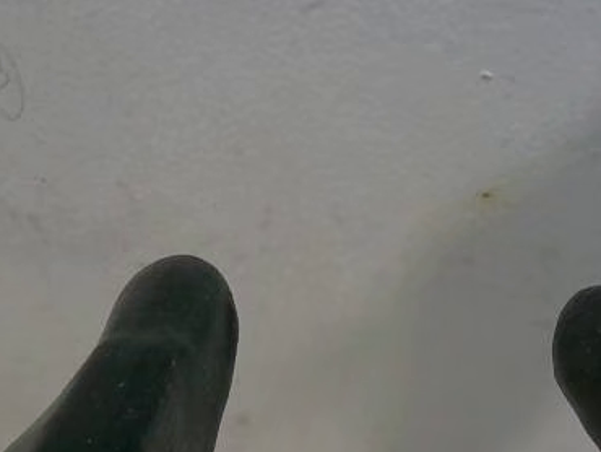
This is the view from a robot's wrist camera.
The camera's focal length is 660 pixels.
What's the length of the vector from the point at (328, 382) to the point at (69, 413) in centimetres? Return JSON. Answer: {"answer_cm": 37.5}
Could you estimate how far the point at (371, 121) is from the camera in centimetres? Return JSON. Answer: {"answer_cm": 30.6}
Please report the distance between the lens and the point at (69, 413). (in centimetres) Return JSON. Answer: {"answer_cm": 6.5}
